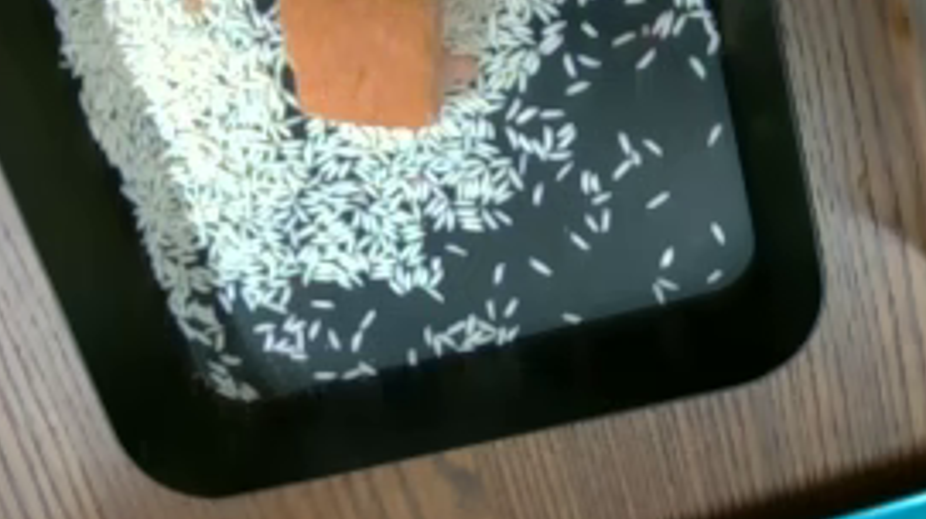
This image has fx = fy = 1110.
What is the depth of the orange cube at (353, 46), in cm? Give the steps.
Real span: about 3.7 cm
Edge pixels: (288, 46), (442, 46)
Span in pixels = 442 - 288 = 154 px
Distance from the camera = focal length * real span / span in pixels = 1110 * 3.7 / 154 = 26.7 cm
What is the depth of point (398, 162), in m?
0.301
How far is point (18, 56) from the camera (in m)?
0.283
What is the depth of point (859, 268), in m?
0.310
